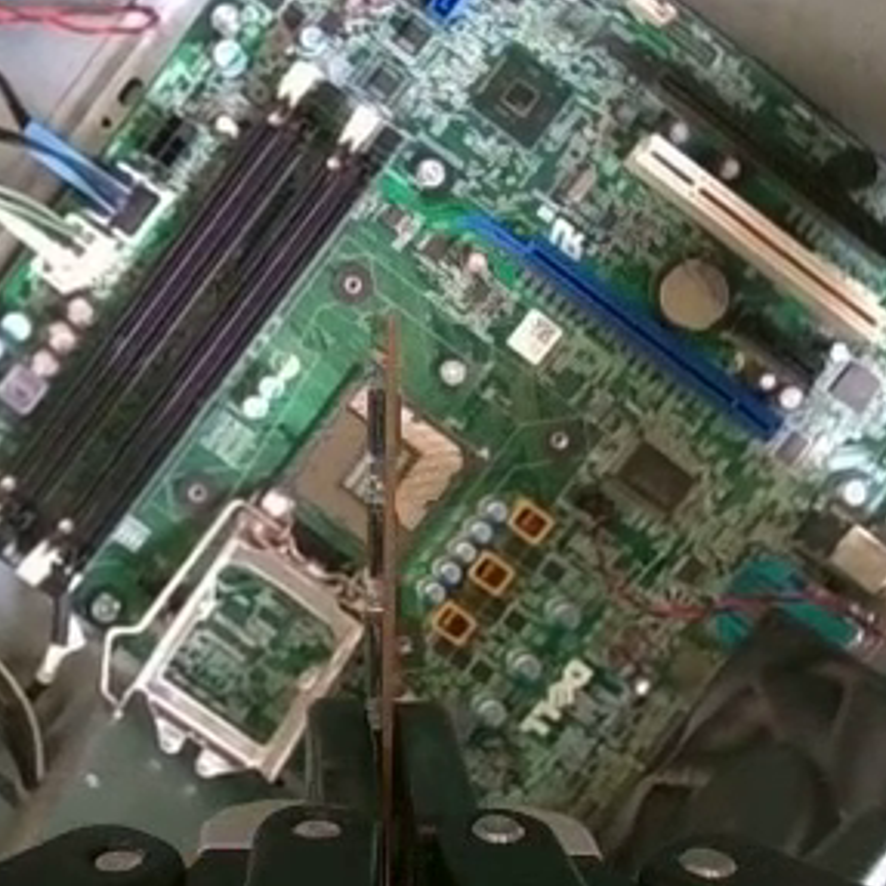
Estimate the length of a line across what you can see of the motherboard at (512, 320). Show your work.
Physical size ≈ 25.2 cm
Opposite edges: (164, 738), (738, 51)
Size in the image = sqrt((738 - 164)^2 + (738 - 51)^2) = 895 px
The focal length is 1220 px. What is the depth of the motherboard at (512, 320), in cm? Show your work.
Distance = focal length * physical size / size in the image = 1220 * 25.2 / 895 = 34.4 cm
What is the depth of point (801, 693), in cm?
27.7
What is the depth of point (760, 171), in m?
0.349
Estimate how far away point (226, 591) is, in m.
0.355
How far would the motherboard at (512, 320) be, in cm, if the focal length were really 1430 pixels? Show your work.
Distance = focal length * physical size / size in the image = 1430 * 25.2 / 895 = 40.3 cm
